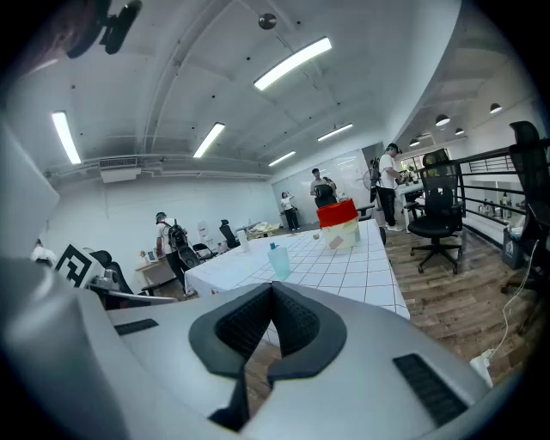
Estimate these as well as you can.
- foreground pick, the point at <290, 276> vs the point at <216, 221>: the point at <290, 276>
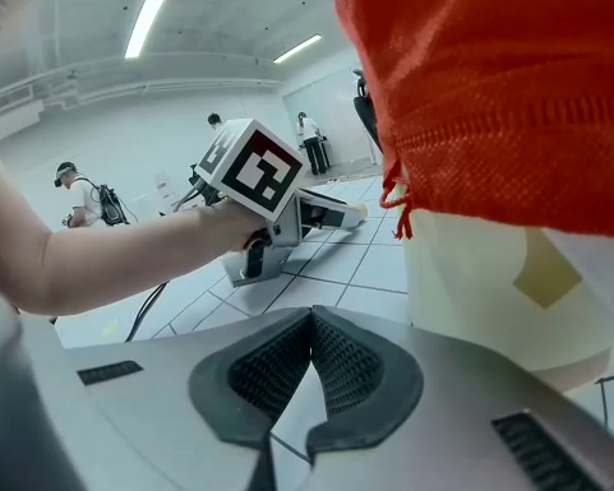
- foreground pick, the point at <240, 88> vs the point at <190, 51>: the point at <190, 51>
